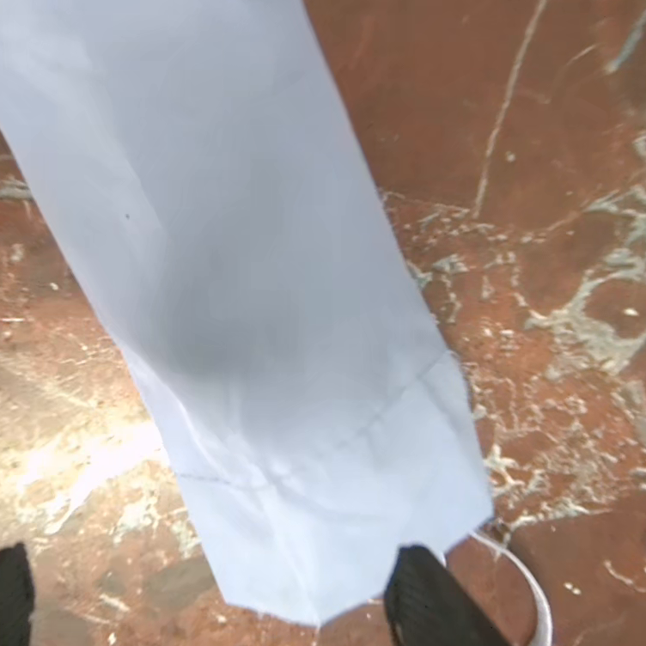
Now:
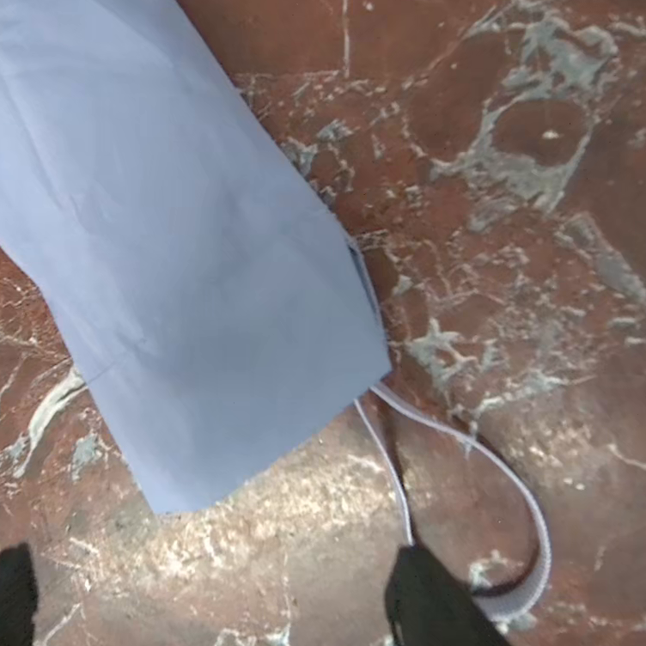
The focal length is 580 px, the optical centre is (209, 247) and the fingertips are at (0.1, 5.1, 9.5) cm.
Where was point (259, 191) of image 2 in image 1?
[401, 338]
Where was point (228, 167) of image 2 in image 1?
[385, 313]
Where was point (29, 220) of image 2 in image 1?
[172, 329]
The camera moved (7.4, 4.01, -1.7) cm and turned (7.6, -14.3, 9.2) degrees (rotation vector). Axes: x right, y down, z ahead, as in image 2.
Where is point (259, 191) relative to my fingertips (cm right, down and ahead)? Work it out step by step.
In image 1: (401, 338)
Lens distortion: small
Without the rotation = (401, 338) rotated by (-7.6, 14.3, -9.2) degrees = (610, 386)
Disparity in x = 610 - 259 = 351 px
Pixels from centre = 610 - 209 = 401 px
Depth = (focal length * move right - pixels from centre * move ahead) / disparity = (580 * 7.4 - 401 * (-1.7)) / 351 = (4292 - (-681.7)) / 351 = 4973.7 / 351 = 14.2 cm
Right of the camera = (x - centre x) * depth / focal length = (259 - 209) * 14.2 / 580 = 1.2 cm
Down from the camera = (y - centre y) * depth / focal length = (191 - 247) * 14.2 / 580 = -1.4 cm
From the fingertips = (right, down, depth) - fingertips = (1.2, -1.4, 14.2) - (0.1, 5.1, 9.5) = (1.1, -6.5, 4.7) cm
Between the fingers? no
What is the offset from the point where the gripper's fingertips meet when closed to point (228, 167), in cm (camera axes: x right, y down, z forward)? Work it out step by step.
In image 1: (385, 313)
Lens distortion: small
Without the rotation = (385, 313) rotated by (-7.6, 14.3, -9.2) degrees = (583, 359)
Disparity in x = 583 - 228 = 355 px
Pixels from centre = 583 - 209 = 374 px
Depth = (focal length * move right - pixels from centre * move ahead) / disparity = (580 * 7.4 - 374 * (-1.7)) / 355 = (4292 - (-635.8)) / 355 = 4927.8 / 355 = 13.9 cm
Right of the camera = (x - centre x) * depth / focal length = (228 - 209) * 13.9 / 580 = 0.5 cm
Down from the camera = (y - centre y) * depth / focal length = (167 - 247) * 13.9 / 580 = -1.9 cm
From the fingertips = (right, down, depth) - fingertips = (0.5, -1.9, 13.9) - (0.1, 5.1, 9.5) = (0.4, -7.0, 4.4) cm
Between the fingers? no
